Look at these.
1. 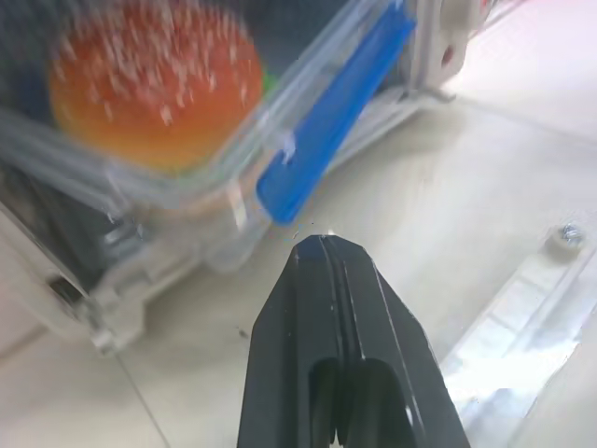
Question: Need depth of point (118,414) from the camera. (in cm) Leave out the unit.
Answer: 16.8

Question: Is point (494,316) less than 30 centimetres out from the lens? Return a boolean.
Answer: True

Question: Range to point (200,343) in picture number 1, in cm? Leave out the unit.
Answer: 18.2

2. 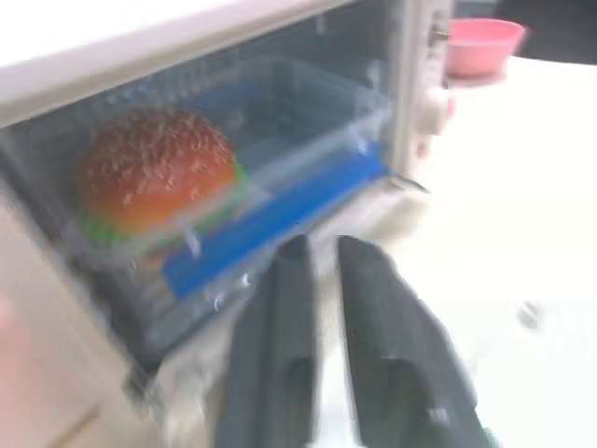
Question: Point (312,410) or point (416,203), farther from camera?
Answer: point (416,203)

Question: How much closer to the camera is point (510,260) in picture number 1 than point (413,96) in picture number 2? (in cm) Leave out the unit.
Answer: 7.1

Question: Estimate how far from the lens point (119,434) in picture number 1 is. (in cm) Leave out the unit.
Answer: 16.2

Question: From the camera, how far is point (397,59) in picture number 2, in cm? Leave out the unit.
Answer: 24.7

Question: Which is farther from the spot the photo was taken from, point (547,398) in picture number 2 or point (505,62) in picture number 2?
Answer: point (505,62) in picture number 2

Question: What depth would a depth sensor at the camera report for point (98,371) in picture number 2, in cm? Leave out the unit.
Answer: 14.2

